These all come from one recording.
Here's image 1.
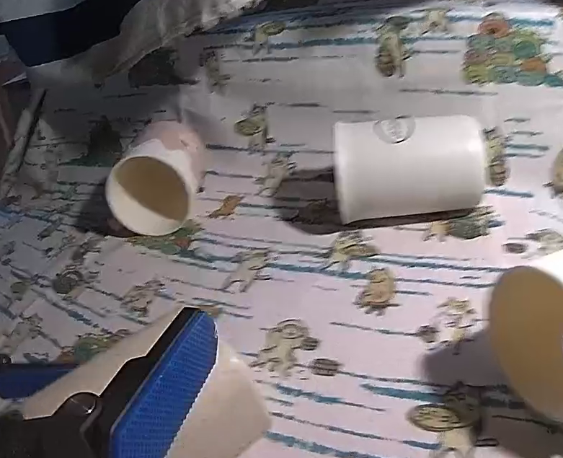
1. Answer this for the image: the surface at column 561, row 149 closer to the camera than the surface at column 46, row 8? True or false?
true
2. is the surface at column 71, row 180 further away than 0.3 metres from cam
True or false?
true
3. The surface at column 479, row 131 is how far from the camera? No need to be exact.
0.30 metres
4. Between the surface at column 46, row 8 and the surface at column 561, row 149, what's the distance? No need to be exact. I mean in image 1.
0.60 metres
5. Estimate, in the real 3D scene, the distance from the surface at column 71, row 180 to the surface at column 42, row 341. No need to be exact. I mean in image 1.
0.34 metres
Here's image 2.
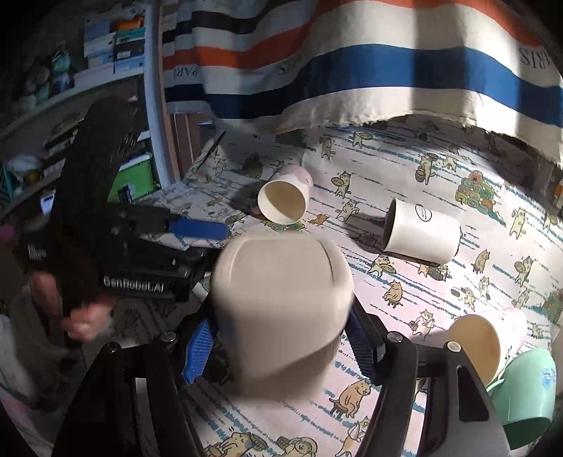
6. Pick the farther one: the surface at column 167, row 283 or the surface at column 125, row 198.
the surface at column 125, row 198
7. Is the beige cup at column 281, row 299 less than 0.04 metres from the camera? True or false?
false
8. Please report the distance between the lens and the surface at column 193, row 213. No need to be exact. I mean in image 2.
0.42 metres
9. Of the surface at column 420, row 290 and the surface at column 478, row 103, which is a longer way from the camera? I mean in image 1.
the surface at column 478, row 103
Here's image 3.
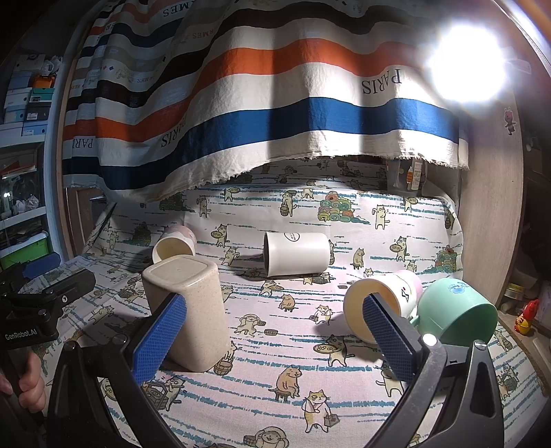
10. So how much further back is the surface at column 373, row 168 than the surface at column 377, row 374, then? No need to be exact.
0.36 metres
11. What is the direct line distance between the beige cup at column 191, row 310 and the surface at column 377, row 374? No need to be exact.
0.19 metres
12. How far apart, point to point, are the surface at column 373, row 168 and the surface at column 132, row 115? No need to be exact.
0.71 metres
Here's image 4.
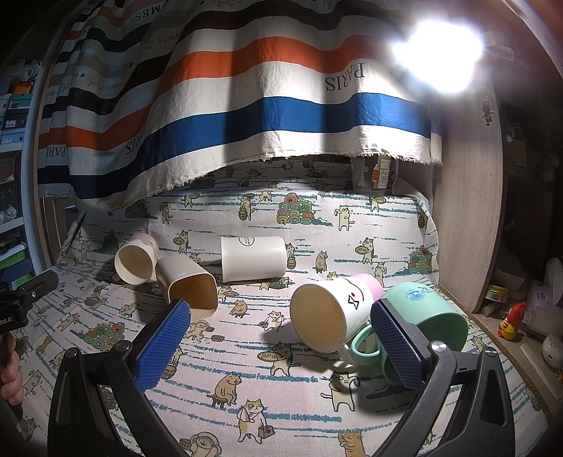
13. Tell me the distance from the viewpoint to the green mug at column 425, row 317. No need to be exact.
0.14 metres
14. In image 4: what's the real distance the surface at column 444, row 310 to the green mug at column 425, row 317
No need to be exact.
0.02 metres
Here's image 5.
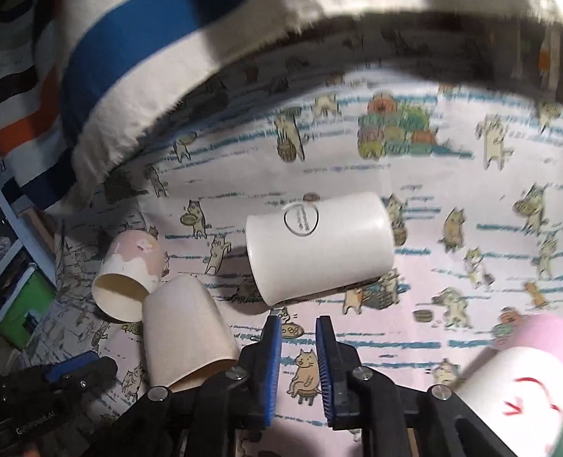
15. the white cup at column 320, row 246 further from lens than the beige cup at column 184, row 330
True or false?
true
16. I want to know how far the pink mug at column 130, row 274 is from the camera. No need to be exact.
0.24 metres
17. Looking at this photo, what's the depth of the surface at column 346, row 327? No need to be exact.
0.19 metres
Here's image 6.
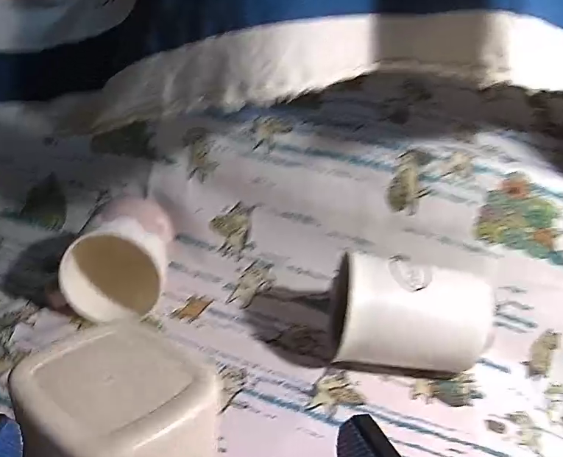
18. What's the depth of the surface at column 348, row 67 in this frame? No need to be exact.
0.31 metres
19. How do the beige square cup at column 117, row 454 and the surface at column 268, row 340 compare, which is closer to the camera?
the beige square cup at column 117, row 454
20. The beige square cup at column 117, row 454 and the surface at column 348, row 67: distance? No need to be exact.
0.29 metres
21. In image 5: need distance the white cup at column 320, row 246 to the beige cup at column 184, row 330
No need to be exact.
0.11 metres
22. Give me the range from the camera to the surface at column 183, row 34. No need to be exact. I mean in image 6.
0.29 metres
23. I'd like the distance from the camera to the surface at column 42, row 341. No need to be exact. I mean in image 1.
0.31 metres
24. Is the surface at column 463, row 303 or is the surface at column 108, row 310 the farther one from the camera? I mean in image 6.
the surface at column 108, row 310
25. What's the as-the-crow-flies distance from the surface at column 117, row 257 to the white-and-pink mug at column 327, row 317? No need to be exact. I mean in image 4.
0.37 metres
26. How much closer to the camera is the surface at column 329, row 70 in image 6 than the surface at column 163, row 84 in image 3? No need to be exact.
0.07 metres
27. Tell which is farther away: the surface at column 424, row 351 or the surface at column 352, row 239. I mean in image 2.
the surface at column 352, row 239
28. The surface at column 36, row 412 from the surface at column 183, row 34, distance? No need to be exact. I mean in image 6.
0.26 metres
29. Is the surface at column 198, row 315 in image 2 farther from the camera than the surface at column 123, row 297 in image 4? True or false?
false
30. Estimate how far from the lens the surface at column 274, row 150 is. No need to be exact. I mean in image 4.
0.34 metres
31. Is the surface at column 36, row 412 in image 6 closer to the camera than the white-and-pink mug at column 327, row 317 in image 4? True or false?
true
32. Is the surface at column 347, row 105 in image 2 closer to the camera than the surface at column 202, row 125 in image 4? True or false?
true
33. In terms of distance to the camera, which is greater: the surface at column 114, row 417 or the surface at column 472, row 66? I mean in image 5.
the surface at column 472, row 66
